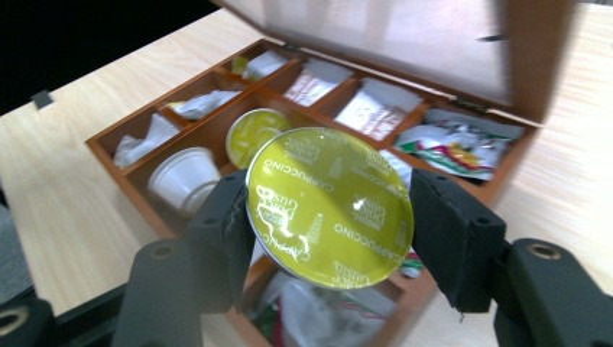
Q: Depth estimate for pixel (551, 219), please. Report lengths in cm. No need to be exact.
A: 20 cm
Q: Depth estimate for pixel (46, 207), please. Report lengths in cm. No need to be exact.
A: 28 cm
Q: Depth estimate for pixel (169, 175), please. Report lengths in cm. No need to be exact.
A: 22 cm
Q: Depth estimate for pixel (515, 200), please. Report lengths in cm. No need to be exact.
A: 22 cm
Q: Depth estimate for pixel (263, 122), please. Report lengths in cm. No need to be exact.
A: 24 cm
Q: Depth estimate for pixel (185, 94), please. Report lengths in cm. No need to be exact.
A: 29 cm
